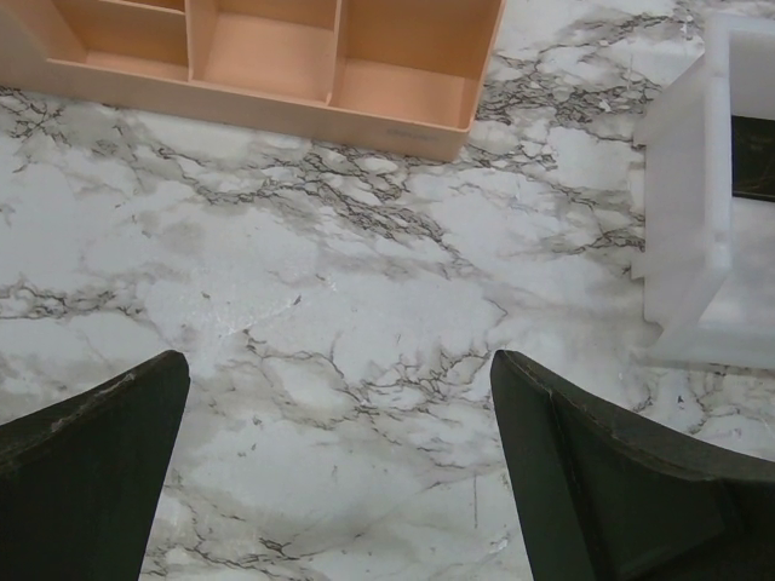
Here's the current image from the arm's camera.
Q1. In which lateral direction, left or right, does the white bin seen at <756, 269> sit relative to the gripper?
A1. Right.

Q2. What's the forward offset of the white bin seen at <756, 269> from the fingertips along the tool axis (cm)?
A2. 14.4 centimeters.

